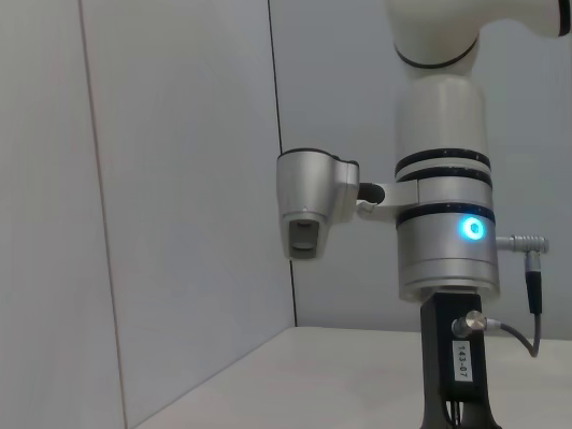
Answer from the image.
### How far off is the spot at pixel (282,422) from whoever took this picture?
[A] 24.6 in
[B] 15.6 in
A

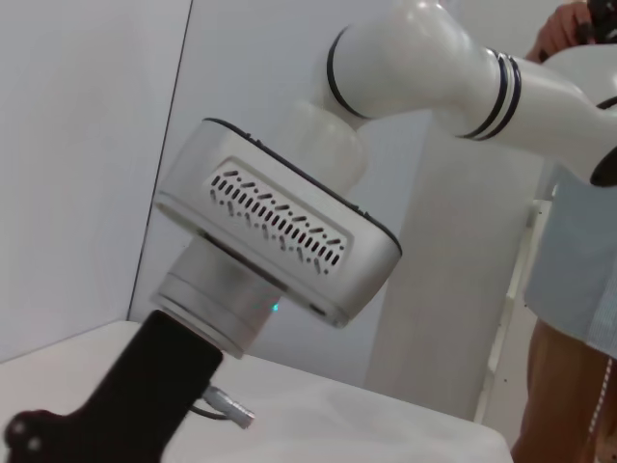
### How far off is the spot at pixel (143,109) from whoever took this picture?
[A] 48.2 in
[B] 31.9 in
B

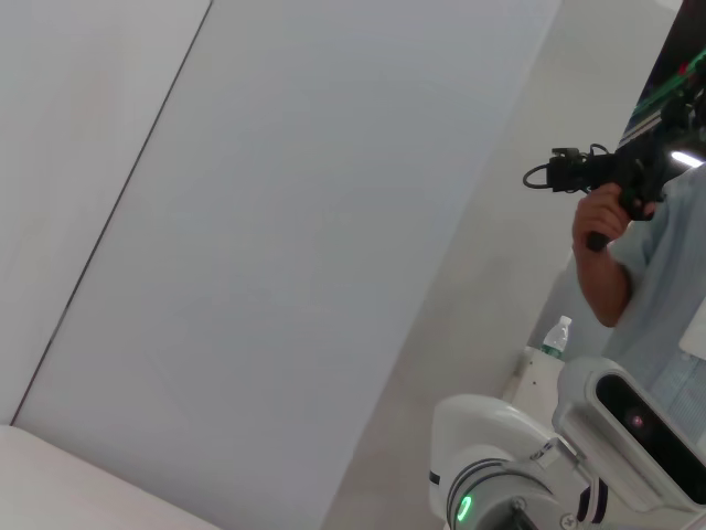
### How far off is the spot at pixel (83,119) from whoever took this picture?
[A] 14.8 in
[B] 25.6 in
B

